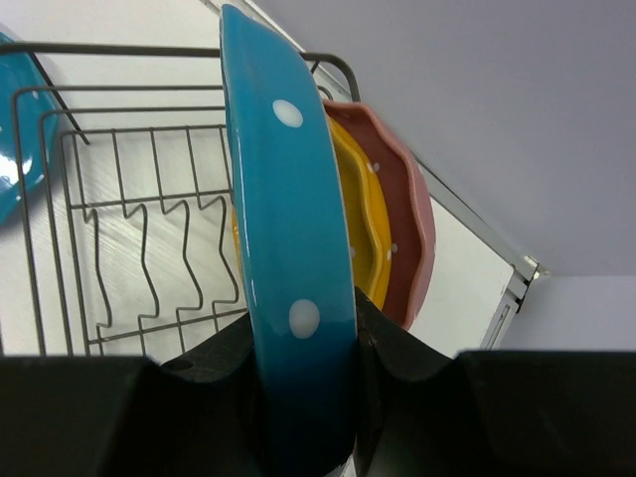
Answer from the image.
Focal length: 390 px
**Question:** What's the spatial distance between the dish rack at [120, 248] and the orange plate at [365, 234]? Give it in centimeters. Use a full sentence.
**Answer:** From the dish rack at [120, 248] to the orange plate at [365, 234] it is 23.1 cm.

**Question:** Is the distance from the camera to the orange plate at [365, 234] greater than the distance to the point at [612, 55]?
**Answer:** No.

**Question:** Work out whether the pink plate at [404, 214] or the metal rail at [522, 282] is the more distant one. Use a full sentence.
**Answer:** Checking the pink plate at [404, 214] against the metal rail at [522, 282], the farther from the camera turns out to be the metal rail.

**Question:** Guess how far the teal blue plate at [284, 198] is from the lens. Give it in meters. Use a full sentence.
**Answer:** The z-distance from the camera to the teal blue plate at [284, 198] is 0.085 m.

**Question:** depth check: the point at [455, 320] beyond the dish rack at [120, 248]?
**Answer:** Yes.

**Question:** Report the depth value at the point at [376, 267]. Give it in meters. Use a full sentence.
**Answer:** The distance between the lens and the point at [376, 267] is 0.213 m.

